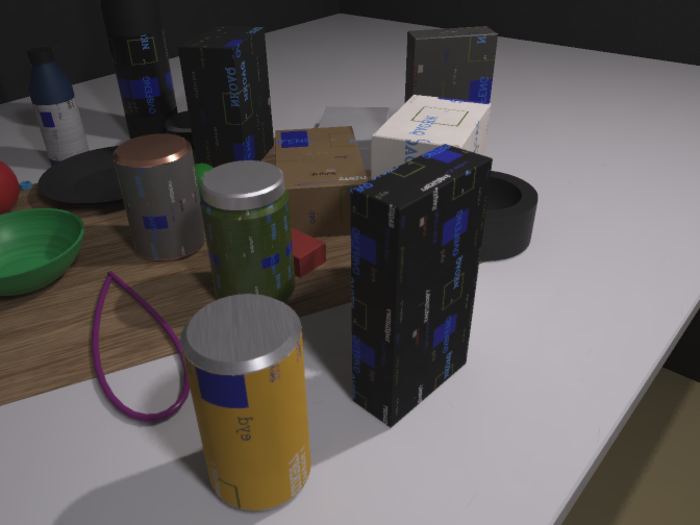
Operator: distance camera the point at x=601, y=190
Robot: The depth is 28.3 in.
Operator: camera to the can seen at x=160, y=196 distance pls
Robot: That's 21.8 in.
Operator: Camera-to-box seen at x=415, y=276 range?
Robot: 14.3 in from the camera.
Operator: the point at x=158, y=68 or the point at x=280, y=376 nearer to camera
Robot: the point at x=280, y=376
